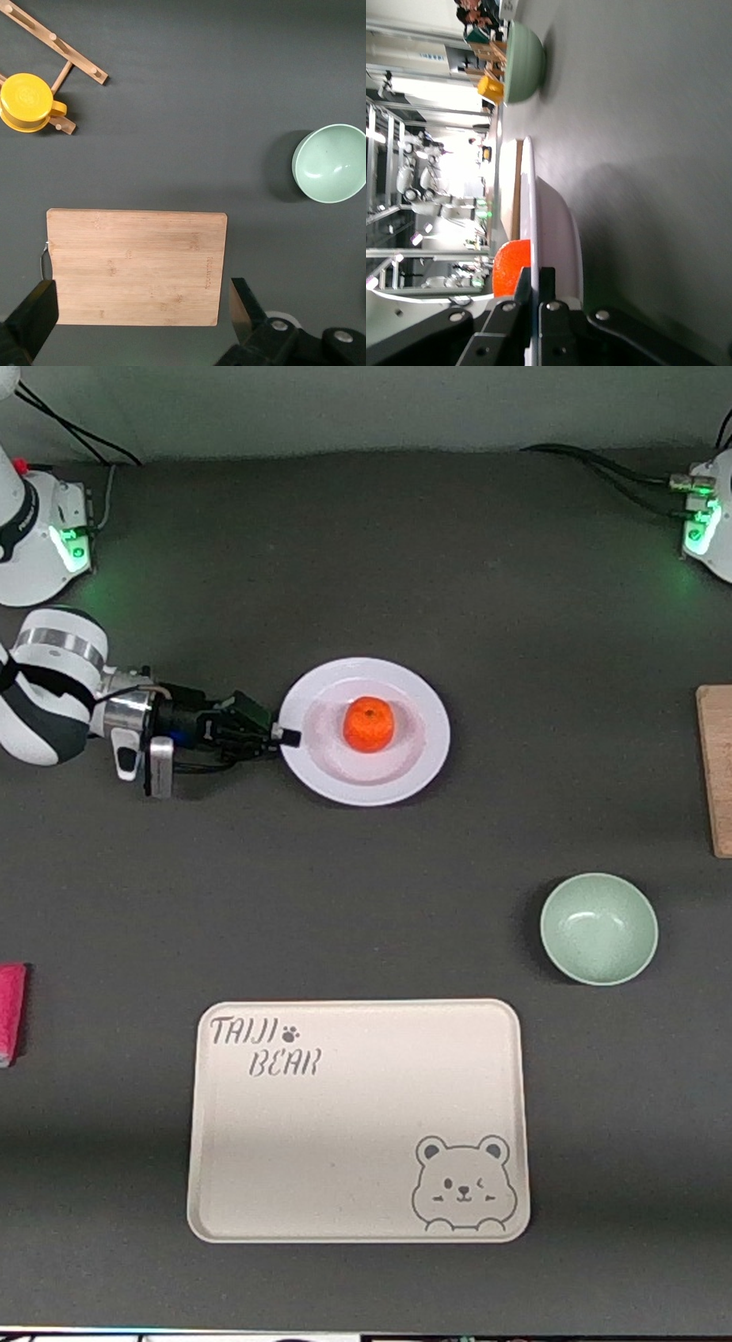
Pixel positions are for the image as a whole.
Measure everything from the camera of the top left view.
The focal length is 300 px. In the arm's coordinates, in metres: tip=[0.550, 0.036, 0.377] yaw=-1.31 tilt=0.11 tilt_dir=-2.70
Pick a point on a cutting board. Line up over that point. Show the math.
Cutting board: at (136, 267)
Spot straight below the gripper: (153, 178)
Offset right in the picture ≈ -0.035 m
Offset up in the picture ≈ -0.171 m
Picture right, in the arm's axes = (cos(yaw), sin(yaw)) = (cos(-1.31), sin(-1.31)) = (0.258, -0.966)
Picture up, in the arm's axes = (-sin(yaw), cos(yaw)) = (0.966, 0.258)
Move = offset right × picture right + offset up × picture up = -0.035 × (0.258, -0.966) + (-0.171) × (0.966, 0.258) = (-0.174, -0.010) m
Target = tip + move = (0.550, 0.036) + (-0.174, -0.010) = (0.376, 0.026) m
Length of the move = √((-0.174)² + (-0.010)²) = 0.174 m
Already lined up (within 0.02 m)? 0.174 ≥ 0.02, so no
